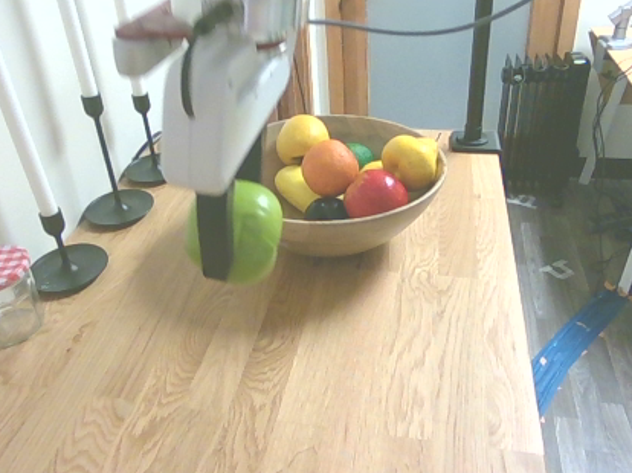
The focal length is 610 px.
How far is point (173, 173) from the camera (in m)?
0.337
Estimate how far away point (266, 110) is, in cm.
43.4
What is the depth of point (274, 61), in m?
0.443
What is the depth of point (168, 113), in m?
0.325
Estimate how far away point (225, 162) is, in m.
0.339
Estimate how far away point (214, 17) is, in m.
0.332
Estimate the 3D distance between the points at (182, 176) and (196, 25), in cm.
8.2
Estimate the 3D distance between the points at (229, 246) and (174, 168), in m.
0.101
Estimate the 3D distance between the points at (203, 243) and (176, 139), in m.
0.115
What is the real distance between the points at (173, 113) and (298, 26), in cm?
10.3
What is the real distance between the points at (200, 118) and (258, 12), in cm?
7.6
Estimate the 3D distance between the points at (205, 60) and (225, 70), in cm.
1.3
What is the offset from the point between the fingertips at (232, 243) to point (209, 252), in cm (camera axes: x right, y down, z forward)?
-1.1, 0.2, -4.7
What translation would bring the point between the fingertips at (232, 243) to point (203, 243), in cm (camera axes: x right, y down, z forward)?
-1.5, -0.5, -5.1
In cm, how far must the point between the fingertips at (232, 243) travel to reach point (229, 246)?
5.4
